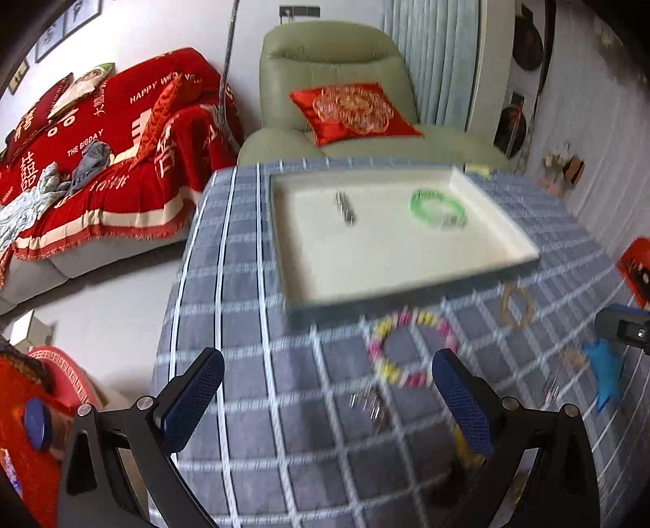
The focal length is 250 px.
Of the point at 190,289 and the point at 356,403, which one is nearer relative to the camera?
the point at 356,403

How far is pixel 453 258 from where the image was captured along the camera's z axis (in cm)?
24.5

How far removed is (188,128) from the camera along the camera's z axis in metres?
0.571

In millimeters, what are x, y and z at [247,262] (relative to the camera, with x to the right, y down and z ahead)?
(-79, -16, 238)

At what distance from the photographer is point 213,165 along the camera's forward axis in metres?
0.685

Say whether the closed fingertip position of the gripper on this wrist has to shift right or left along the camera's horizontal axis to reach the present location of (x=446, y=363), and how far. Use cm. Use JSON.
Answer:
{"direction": "right", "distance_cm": 5.0}

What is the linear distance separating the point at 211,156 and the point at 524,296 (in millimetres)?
839

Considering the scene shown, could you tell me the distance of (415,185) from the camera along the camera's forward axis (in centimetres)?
35.1

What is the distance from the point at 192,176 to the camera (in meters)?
0.673

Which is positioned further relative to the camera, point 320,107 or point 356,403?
point 320,107

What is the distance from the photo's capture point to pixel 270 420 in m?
0.147

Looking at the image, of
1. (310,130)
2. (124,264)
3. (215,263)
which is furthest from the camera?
(124,264)

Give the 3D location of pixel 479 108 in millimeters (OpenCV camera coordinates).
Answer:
(784, -876, 899)

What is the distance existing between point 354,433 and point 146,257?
4.290 feet

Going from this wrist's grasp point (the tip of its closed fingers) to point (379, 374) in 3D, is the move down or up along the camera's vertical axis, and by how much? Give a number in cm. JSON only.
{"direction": "down", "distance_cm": 3.4}

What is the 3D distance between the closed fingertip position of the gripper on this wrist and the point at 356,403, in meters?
0.059

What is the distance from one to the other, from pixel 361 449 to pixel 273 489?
0.064m

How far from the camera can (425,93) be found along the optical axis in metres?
0.999

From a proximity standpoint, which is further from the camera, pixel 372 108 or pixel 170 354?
pixel 372 108

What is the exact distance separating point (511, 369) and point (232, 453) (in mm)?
227

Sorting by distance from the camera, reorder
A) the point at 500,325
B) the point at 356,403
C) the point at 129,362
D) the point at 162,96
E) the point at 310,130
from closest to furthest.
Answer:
the point at 356,403, the point at 500,325, the point at 162,96, the point at 129,362, the point at 310,130

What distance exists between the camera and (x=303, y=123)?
0.922 meters

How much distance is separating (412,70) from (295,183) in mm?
1332

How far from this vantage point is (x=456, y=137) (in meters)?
0.813

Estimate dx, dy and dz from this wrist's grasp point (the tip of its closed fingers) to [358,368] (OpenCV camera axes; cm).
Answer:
(2.2, 3.1, 4.1)

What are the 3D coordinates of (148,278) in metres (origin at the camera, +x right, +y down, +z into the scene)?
(-0.832, 0.004, 0.950)

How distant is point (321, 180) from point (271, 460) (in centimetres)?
31.6
